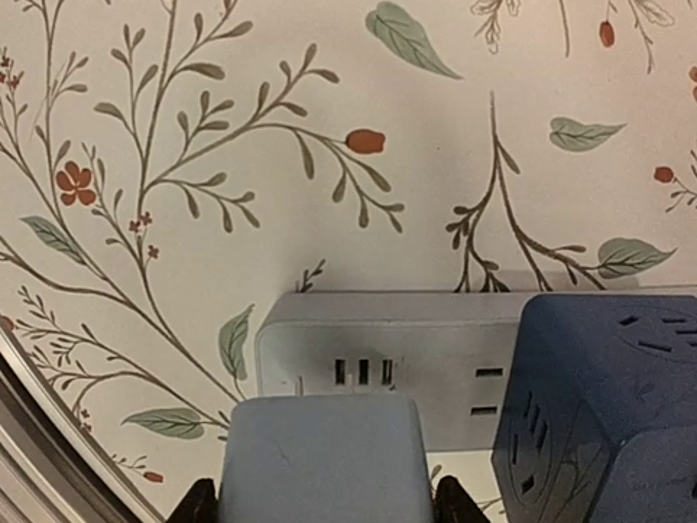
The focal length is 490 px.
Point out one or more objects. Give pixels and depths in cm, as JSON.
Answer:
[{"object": "power strip", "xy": [391, 360], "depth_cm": 13.2}, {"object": "plug", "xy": [318, 476], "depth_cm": 8.4}, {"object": "cube adapter", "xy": [644, 432], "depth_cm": 6.8}]

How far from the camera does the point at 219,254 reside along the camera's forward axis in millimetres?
151

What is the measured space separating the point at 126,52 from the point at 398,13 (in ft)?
0.275

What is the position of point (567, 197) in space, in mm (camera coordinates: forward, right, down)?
(143, 69, -20)

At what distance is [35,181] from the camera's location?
0.145 meters

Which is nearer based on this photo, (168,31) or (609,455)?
(609,455)

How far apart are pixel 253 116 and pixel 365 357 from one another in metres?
0.076

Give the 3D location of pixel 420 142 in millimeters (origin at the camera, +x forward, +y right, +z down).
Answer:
(140, 21, -35)

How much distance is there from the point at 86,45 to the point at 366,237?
0.110 meters

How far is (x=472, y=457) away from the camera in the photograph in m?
0.170

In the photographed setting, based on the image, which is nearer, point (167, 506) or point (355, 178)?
point (355, 178)

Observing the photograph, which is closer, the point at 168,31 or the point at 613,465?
the point at 613,465

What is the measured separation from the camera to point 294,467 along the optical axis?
0.282 ft

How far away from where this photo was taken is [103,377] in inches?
6.56

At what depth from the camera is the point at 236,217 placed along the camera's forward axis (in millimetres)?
148

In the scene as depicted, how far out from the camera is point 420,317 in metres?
0.132

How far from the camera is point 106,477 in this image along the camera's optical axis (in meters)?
0.192

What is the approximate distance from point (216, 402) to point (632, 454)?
0.138m
